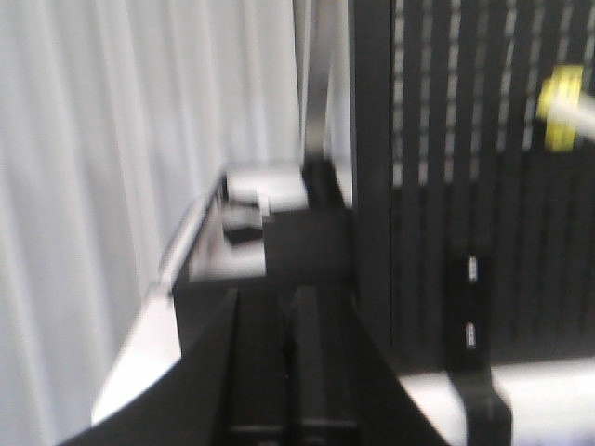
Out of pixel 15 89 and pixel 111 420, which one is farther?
pixel 15 89

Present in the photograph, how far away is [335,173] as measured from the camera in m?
0.649

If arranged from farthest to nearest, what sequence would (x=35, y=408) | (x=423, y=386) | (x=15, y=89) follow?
1. (x=35, y=408)
2. (x=15, y=89)
3. (x=423, y=386)

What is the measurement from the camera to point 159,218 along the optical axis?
1.025m

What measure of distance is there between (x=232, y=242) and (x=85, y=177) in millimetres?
600

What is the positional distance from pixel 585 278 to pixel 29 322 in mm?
1104

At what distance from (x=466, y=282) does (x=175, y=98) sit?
2.759 ft

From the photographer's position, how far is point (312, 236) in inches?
13.74

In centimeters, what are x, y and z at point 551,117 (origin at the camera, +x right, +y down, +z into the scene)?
(15.9, -5.1, 27.5)

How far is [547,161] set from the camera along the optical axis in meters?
0.289

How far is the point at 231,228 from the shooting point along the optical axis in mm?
537

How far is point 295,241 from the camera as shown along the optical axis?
34.8cm

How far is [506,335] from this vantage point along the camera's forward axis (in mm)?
321

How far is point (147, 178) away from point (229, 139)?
19.7 centimetres

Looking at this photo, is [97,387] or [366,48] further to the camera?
[97,387]

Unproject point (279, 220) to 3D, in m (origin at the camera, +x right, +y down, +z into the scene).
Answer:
(-0.005, 0.013, 0.353)

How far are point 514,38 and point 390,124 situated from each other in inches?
3.40

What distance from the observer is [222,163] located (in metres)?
1.039

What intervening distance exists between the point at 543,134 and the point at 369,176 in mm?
109

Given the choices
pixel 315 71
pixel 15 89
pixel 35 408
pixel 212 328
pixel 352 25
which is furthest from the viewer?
pixel 35 408

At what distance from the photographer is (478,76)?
27.6 cm

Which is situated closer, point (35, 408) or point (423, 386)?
point (423, 386)

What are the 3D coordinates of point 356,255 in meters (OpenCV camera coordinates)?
(0.048, 0.034, 0.306)
